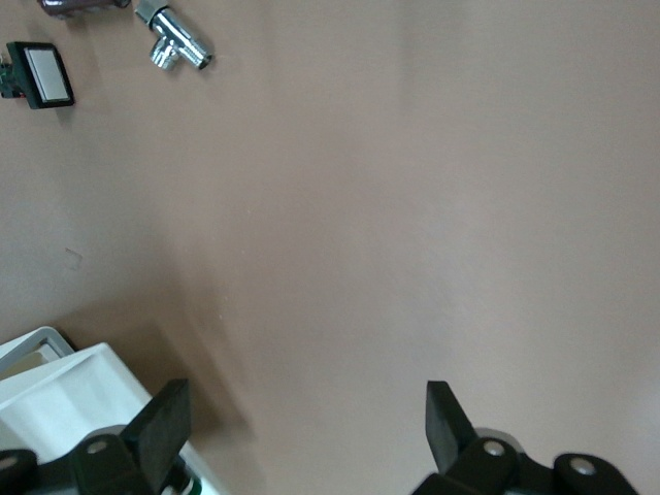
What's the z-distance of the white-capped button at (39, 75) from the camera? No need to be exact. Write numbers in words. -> thirty-two centimetres
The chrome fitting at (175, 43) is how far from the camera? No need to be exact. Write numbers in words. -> twenty-nine centimetres
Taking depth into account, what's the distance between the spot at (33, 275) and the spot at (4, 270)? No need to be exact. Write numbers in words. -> four centimetres
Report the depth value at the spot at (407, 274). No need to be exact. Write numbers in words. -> thirty-five centimetres
